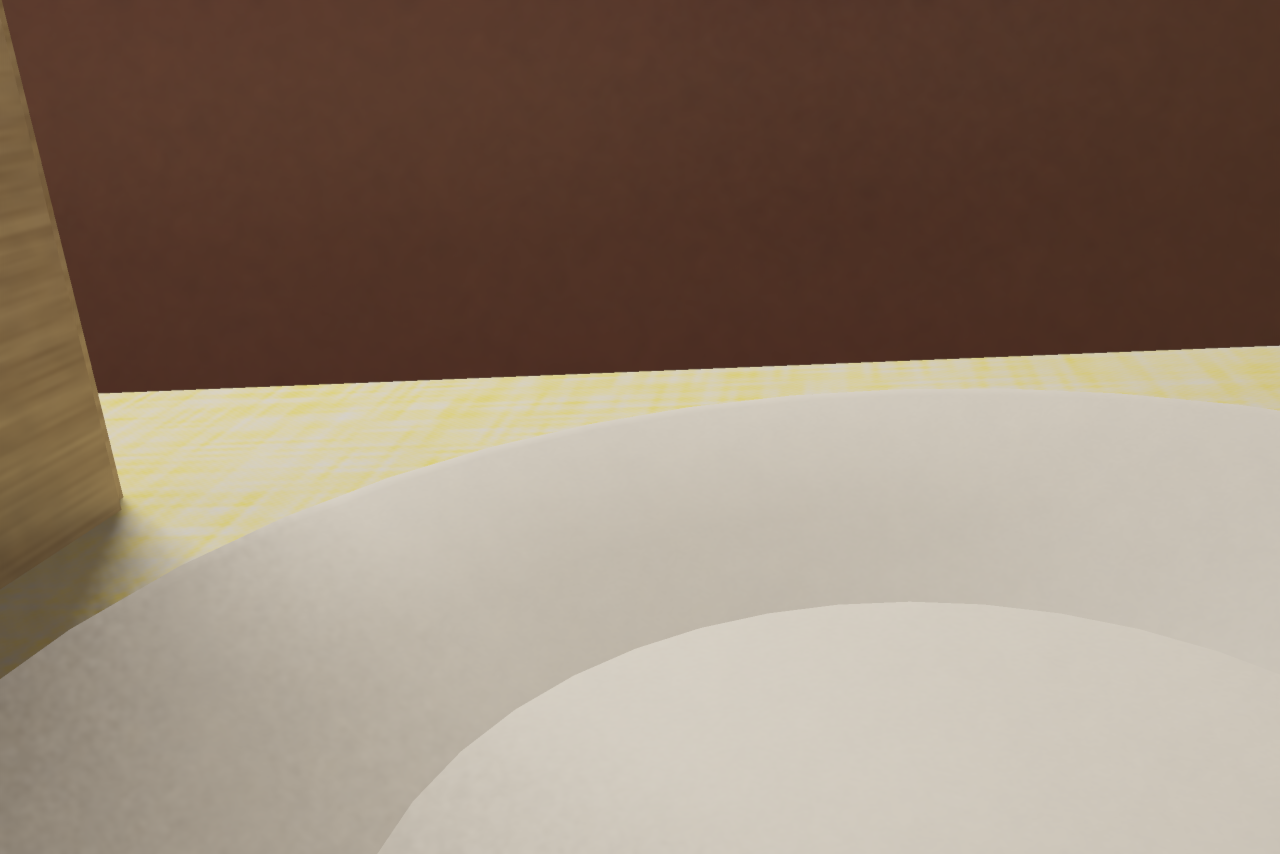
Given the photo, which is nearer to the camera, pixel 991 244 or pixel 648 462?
pixel 648 462

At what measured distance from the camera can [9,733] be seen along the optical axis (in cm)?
10.7

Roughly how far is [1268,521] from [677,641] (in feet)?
0.23

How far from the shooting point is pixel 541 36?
1.403 feet

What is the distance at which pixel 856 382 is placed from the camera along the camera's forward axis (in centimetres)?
24.7

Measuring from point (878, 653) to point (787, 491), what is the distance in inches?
1.25

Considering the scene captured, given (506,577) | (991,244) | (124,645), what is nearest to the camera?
(124,645)

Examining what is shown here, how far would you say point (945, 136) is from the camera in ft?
1.37

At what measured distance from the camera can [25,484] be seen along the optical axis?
0.625ft

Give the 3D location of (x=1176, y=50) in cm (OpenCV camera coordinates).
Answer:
(18.0, -12.6, 39.8)

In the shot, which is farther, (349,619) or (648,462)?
(648,462)

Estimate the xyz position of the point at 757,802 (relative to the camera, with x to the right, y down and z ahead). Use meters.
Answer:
(0.011, 0.035, 0.110)

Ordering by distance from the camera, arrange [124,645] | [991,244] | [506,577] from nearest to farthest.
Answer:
[124,645] → [506,577] → [991,244]

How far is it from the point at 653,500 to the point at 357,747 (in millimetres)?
54

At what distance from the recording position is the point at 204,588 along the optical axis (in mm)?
132

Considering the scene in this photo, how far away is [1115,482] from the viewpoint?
150 millimetres

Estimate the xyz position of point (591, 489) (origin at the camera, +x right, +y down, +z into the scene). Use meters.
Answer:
(-0.006, 0.008, 0.159)

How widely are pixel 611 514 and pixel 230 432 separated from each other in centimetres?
12.8

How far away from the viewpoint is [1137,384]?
0.756 ft

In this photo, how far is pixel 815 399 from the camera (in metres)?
0.17

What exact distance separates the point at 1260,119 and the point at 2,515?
1.294ft

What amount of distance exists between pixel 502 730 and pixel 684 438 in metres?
0.06
